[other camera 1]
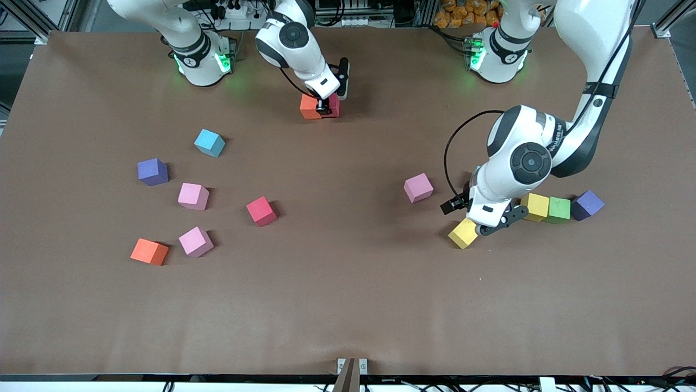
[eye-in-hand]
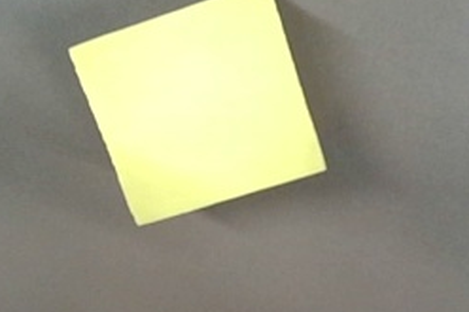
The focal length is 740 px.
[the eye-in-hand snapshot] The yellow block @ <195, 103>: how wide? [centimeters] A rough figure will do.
6 cm
